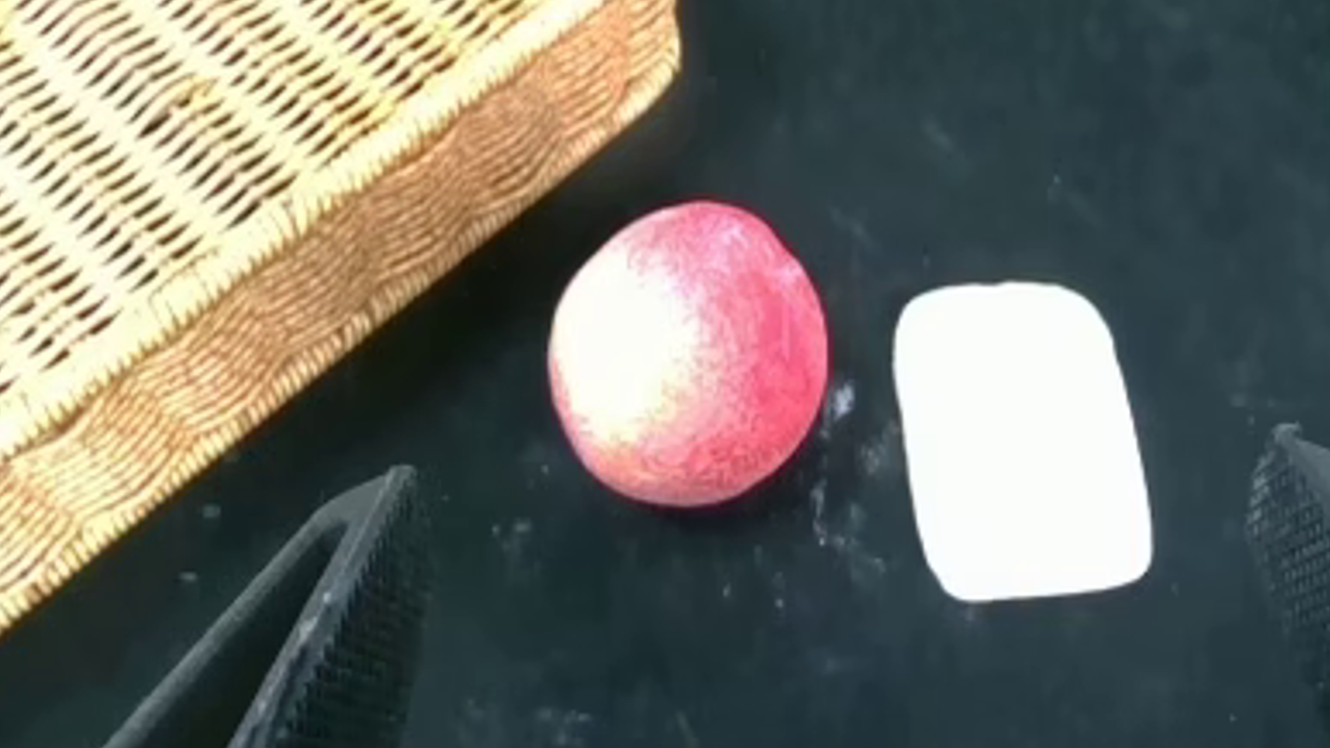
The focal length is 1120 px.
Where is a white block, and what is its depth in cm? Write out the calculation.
Pixel: (1021, 439)
Endpoints: (999, 287), (1044, 594)
Size in the image = √((1044 − 999)² + (594 − 287)²) = 310 px
Physical size ≈ 8.8 cm
Distance = focal length × physical size / size in the image = 1120 × 8.8 / 310 = 31.8 cm
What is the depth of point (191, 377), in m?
0.253
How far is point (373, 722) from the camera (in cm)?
10.6
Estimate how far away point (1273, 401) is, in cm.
33.1
